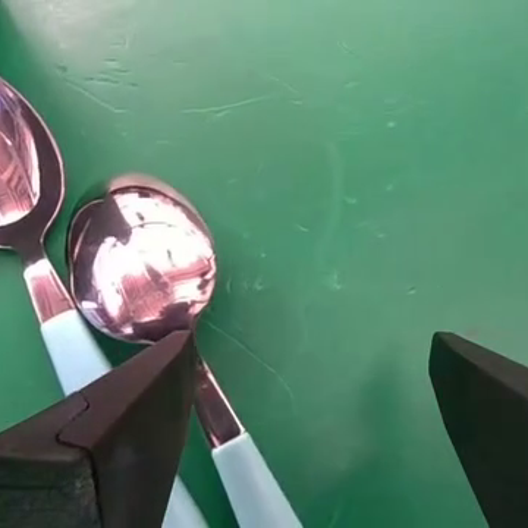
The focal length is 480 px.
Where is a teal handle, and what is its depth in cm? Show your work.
Position in the image: (258, 500)
Edge pixels: (231, 502), (274, 478)
Apparent size = √((274 − 231)² + (502 − 478)²) = 49 px
True size ≈ 1.1 cm
Distance = focal length × true size ÷ apparent size = 480 × 1.1 ÷ 49 = 10.8 cm
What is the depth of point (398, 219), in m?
0.143
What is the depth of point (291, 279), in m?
0.135
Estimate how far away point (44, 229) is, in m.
0.131
